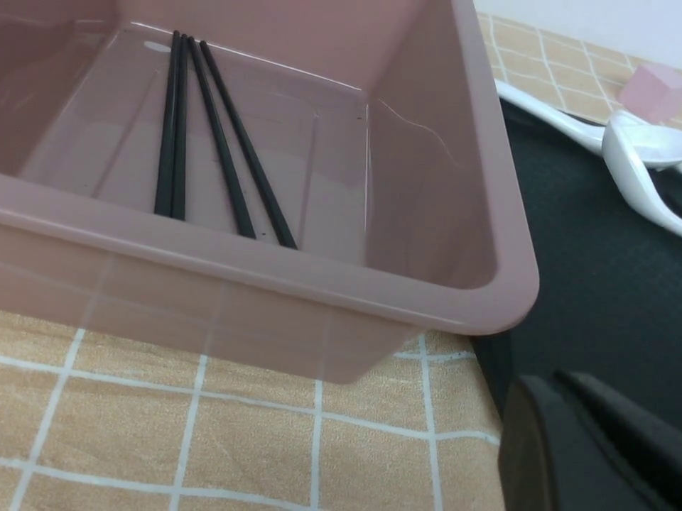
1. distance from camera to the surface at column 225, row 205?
Looks like 0.324 m.
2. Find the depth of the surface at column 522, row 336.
0.316 m.
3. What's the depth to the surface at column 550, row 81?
0.565 m from the camera.
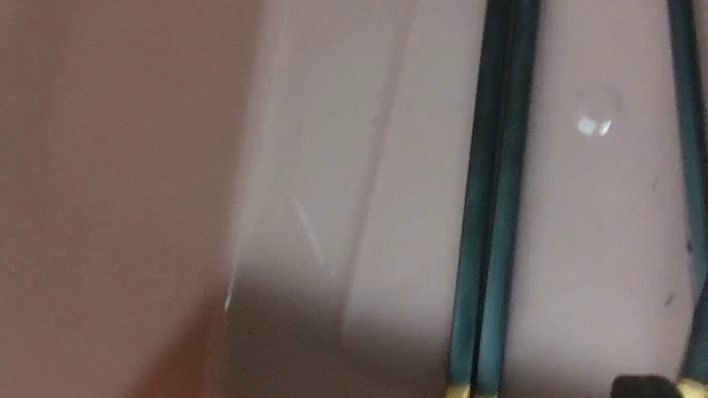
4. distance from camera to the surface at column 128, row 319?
Looks like 0.203 m.
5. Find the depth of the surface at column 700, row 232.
0.191 m.
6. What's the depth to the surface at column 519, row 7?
0.192 m from the camera.
